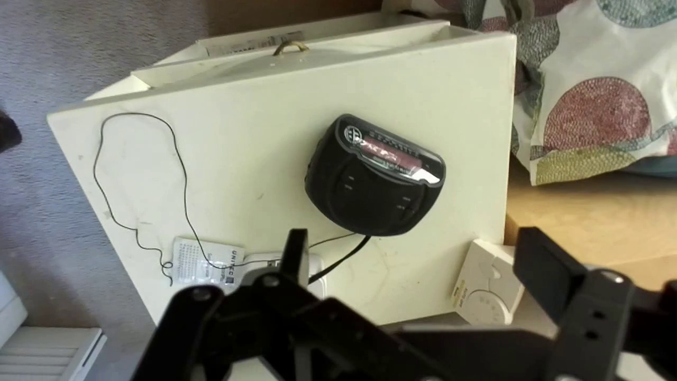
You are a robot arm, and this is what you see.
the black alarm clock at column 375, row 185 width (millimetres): 135
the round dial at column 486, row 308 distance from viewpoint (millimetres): 469
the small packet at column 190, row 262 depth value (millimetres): 454
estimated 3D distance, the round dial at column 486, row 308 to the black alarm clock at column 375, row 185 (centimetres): 22.4
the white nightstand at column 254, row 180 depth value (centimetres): 41.8
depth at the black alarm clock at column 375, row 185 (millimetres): 378
